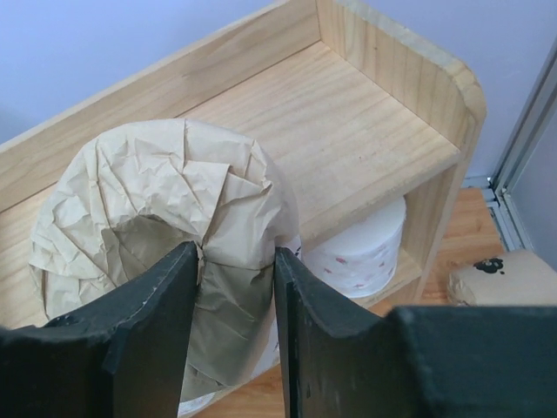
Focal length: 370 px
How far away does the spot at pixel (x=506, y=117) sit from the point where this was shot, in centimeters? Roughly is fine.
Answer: 64
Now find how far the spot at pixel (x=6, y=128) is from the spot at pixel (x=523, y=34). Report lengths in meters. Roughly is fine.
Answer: 0.82
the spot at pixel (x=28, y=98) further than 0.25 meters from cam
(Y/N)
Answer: Y
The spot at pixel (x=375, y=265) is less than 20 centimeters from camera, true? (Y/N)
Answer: N
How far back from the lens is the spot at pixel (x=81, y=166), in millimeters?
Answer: 156
